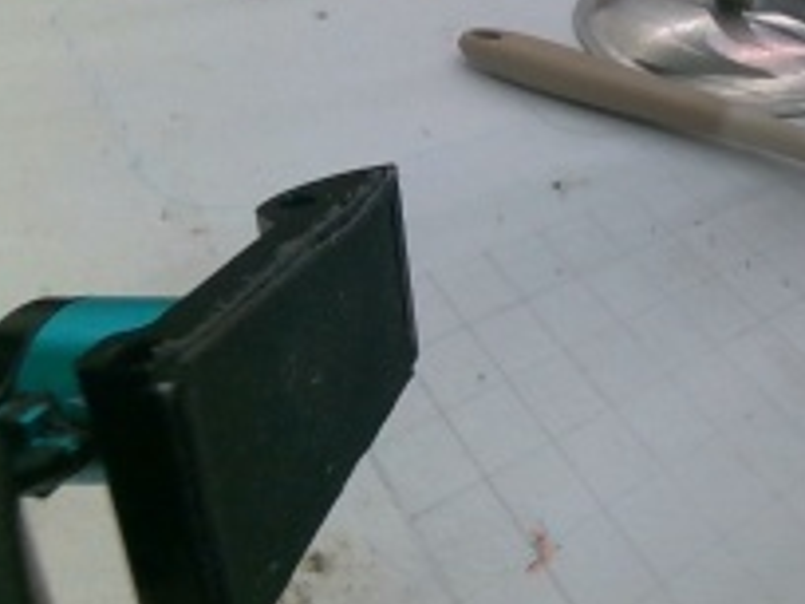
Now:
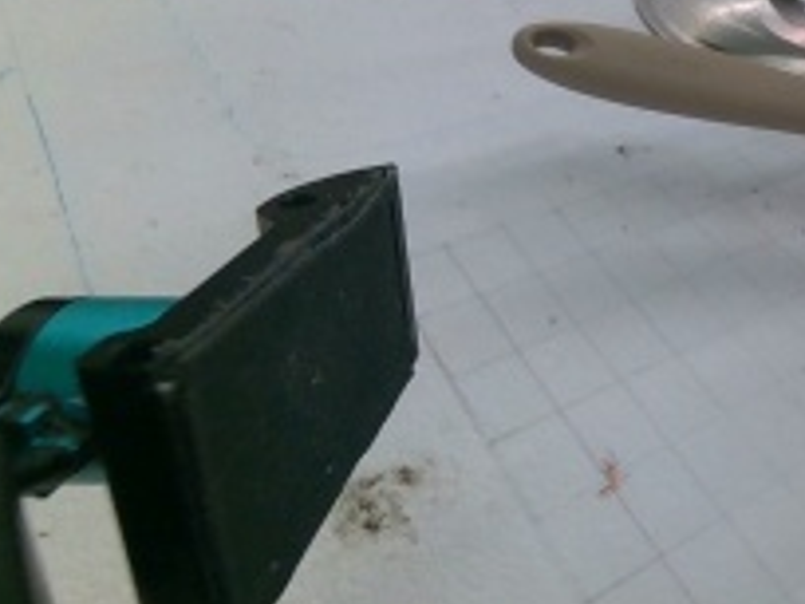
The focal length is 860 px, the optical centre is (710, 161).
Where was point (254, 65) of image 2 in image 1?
[165, 110]
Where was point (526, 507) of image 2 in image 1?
[448, 589]
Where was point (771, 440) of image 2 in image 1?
[712, 496]
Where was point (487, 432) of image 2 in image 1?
[407, 506]
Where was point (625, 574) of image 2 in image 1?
out of view
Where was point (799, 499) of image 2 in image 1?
[741, 561]
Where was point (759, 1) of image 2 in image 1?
[702, 20]
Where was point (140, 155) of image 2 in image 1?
[35, 216]
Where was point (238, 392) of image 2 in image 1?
on the gripper
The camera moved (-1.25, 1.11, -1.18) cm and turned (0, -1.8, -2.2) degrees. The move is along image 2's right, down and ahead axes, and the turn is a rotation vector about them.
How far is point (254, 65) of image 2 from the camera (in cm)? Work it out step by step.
Same point in image 1: (165, 110)
Lens distortion: small
Corrected for the turn = (165, 110) rotated by (0, 1.8, 2.2) degrees = (204, 91)
Disparity in x = 204 - 254 = -50 px
Pixels from centre = 204 - 710 = -506 px
Depth = (focal length * move right - pixels from centre * move ahead) / disparity = (860 * (-1.25) - (-506) * (-1.18)) / (-50) = (-1075 - 597.08) / (-50) = -1672.08 / (-50) = 33.4 cm
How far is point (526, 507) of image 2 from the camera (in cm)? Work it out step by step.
Same point in image 1: (448, 589)
Lens distortion: small
Corrected for the turn = (448, 589) rotated by (0, 1.8, 2.2) degrees = (461, 575)
Disparity in y = 575 - 507 = 68 px
Pixels from centre = 575 - 161 = 414 px
Depth = (focal length * move down - pixels from centre * move ahead) / disparity = (860 * 1.11 - 414 * (-1.18)) / 68 = (954.6 - (-488.52)) / 68 = 1443.12 / 68 = 21.2 cm
